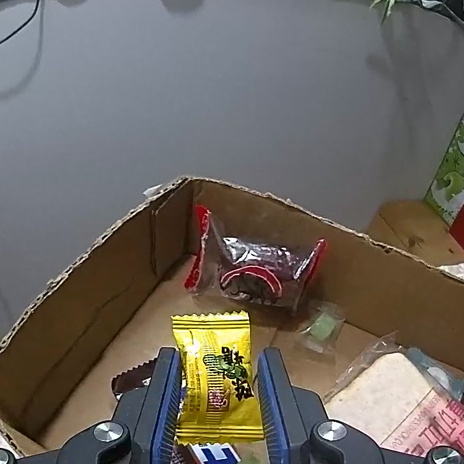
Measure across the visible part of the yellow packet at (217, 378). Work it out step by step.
Actual span ≈ 4.3 cm
Edges: (214, 313), (220, 443)
Span in pixels = √((220 - 214)² + (443 - 313)²) = 130 px
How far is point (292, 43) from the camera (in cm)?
48.3
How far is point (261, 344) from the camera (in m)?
0.207
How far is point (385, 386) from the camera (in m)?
0.162
